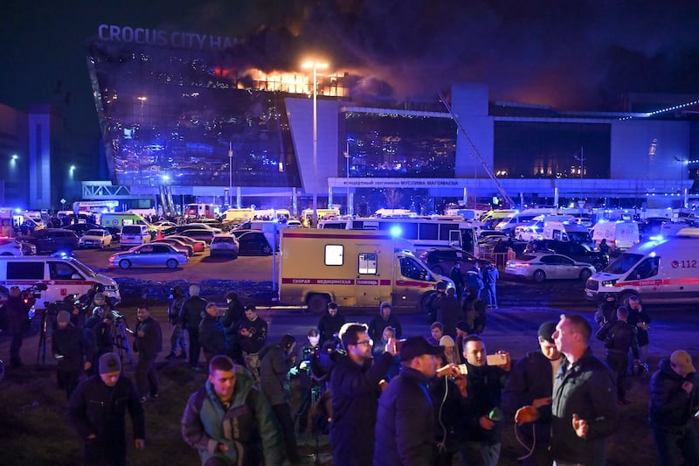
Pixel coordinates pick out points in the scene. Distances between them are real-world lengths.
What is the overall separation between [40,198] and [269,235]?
7499 centimetres

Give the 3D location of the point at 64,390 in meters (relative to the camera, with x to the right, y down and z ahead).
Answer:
(-3.93, 2.17, 8.14)

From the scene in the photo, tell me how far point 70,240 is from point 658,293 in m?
29.5

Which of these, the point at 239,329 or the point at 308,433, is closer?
the point at 308,433

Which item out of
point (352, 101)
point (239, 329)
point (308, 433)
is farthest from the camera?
point (352, 101)

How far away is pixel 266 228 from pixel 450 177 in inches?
2319

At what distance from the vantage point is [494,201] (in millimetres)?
68812

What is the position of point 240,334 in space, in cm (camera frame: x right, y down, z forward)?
(-145, 135, 789)

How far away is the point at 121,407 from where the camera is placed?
4.66m

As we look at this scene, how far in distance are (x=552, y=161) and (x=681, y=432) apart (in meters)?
76.7

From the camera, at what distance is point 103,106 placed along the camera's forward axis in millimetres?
67125

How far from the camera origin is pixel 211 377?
12.5ft

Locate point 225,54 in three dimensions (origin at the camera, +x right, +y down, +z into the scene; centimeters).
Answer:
(-1473, -2123, 7031)

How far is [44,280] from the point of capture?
14.5 metres

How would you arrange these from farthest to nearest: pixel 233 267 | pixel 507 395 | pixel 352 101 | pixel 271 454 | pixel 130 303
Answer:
1. pixel 352 101
2. pixel 233 267
3. pixel 130 303
4. pixel 507 395
5. pixel 271 454

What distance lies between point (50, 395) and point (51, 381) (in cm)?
64

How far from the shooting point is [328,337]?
8.37m

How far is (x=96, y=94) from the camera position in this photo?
66750mm

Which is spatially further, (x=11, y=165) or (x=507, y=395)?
(x=11, y=165)

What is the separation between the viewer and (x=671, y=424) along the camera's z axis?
493 centimetres

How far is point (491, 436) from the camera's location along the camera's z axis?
4.47 meters

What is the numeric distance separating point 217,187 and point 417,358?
6882cm
